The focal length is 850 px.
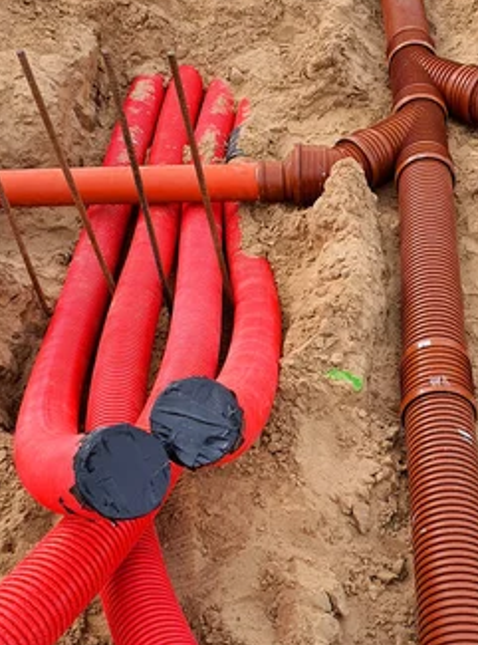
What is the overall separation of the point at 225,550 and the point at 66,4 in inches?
141

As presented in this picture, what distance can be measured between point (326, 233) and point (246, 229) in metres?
0.46

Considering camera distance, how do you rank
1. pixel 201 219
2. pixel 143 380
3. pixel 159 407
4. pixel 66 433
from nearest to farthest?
pixel 159 407
pixel 66 433
pixel 143 380
pixel 201 219

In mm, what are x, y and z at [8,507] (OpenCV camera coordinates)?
(-802, 648, 3015)

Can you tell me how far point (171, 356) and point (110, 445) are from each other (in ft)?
3.37

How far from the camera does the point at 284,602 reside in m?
2.68

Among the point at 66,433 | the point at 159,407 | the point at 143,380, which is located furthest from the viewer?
the point at 143,380

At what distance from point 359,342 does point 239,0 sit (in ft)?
9.75

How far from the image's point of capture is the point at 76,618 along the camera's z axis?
8.05 feet

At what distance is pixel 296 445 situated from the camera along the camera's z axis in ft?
9.94

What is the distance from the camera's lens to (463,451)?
304 centimetres

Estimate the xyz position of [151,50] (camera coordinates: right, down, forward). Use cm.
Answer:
(-50, -159, 530)

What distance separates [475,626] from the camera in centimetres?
256

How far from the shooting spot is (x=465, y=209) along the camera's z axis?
4204mm

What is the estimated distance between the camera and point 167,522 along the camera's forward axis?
2911 mm

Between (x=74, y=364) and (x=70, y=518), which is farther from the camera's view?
(x=74, y=364)

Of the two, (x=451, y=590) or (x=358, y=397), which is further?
(x=358, y=397)

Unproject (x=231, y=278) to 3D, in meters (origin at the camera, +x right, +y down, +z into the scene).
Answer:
(-0.03, -0.19, 3.83)

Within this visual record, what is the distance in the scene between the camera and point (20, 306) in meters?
3.81

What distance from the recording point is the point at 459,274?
12.3ft

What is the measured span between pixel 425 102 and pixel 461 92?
216 millimetres

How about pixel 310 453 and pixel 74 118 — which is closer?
pixel 310 453

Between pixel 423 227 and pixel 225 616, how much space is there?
2.03m
